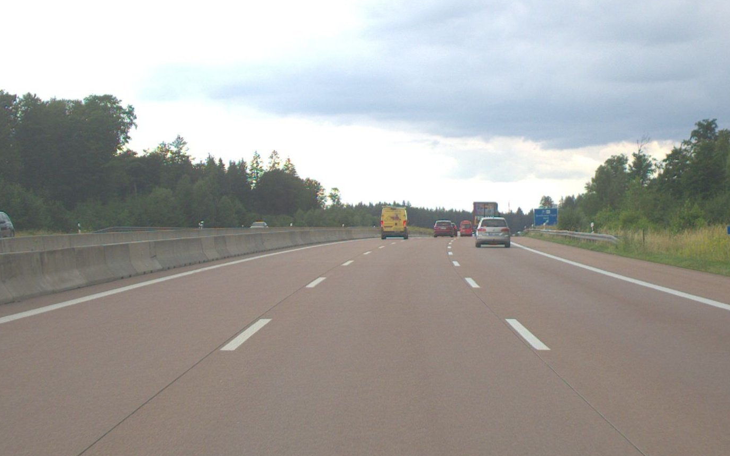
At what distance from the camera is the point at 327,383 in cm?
1618

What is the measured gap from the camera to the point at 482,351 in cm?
1996

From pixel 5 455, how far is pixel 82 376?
542 cm

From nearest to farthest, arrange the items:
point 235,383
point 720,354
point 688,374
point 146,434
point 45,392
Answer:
point 146,434
point 45,392
point 235,383
point 688,374
point 720,354

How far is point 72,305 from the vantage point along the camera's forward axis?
2880 centimetres

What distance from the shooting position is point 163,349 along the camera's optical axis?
65.5 ft

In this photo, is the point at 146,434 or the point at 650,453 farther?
the point at 146,434

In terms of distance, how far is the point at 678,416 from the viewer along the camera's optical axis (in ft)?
44.9

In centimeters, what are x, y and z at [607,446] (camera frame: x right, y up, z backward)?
(160, -143, -1190)

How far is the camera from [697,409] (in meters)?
14.2

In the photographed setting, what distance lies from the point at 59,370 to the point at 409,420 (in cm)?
521

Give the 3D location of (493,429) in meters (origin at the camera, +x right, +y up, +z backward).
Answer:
(0.90, -1.41, -12.73)

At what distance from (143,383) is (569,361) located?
4.87 metres

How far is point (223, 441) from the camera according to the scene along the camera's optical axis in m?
12.0

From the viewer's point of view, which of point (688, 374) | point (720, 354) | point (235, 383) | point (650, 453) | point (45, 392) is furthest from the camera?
point (720, 354)

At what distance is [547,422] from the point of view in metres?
13.2

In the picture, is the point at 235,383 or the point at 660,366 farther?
the point at 660,366

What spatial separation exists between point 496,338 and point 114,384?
720cm

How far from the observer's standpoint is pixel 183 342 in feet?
68.7

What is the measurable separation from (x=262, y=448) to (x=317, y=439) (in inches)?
22.3

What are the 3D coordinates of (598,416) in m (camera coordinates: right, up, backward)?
(1.76, -1.41, -13.66)

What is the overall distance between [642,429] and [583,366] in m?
5.18
